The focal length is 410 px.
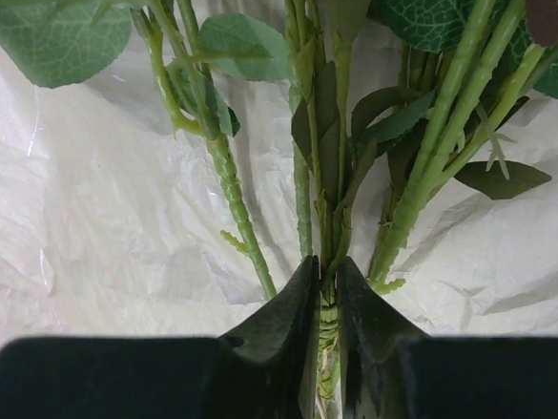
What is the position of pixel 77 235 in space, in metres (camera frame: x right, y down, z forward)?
(-0.109, 0.014, 0.240)

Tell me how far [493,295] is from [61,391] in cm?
14.9

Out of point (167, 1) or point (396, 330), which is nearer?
point (396, 330)

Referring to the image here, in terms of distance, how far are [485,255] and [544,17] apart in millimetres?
87

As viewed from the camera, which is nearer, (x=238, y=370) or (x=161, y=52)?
(x=238, y=370)

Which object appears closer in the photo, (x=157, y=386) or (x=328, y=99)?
(x=157, y=386)

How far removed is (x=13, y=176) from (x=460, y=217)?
0.219m

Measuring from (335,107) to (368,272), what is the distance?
0.072 metres

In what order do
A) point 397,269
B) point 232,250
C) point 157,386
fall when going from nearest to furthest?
point 157,386
point 397,269
point 232,250

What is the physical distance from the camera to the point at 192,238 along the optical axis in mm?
196

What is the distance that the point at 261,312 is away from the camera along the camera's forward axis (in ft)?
0.307

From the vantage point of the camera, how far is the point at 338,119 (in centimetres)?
11.5

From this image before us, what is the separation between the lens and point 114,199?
20.7 centimetres

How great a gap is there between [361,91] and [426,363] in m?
0.110

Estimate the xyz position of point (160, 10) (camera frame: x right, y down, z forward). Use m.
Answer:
(-0.029, -0.050, 0.107)

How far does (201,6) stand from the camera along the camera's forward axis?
0.134m

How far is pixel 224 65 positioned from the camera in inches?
4.86

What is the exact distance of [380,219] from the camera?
14.6cm

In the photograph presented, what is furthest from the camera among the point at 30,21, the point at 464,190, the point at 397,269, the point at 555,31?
the point at 397,269

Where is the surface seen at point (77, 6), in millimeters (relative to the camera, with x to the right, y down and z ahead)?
(-49, -50, 108)

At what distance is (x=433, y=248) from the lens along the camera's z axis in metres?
0.147

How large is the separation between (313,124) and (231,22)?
0.038 meters

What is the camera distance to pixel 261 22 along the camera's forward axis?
0.390 feet
